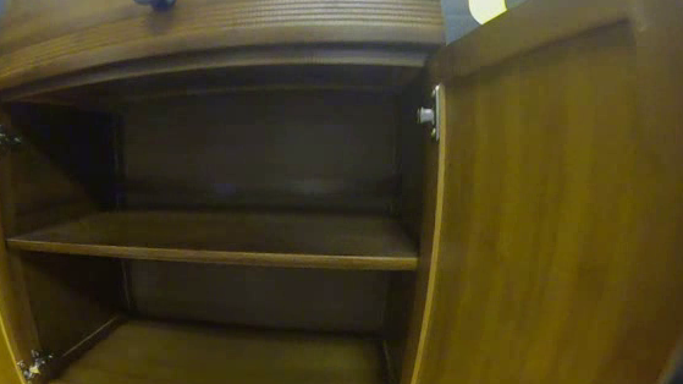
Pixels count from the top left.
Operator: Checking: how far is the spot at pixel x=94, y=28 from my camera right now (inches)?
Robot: Roughly 13 inches from the viewpoint.
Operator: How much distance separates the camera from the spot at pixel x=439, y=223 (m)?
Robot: 0.34 meters from the camera.
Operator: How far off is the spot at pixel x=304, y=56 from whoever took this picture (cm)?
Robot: Somewhere near 35 centimeters.
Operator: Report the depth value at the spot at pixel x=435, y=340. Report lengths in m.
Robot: Roughly 0.32 meters from the viewpoint.
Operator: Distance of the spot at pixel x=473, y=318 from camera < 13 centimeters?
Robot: no
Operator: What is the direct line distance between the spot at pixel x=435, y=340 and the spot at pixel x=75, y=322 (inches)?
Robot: Best guess: 22 inches.
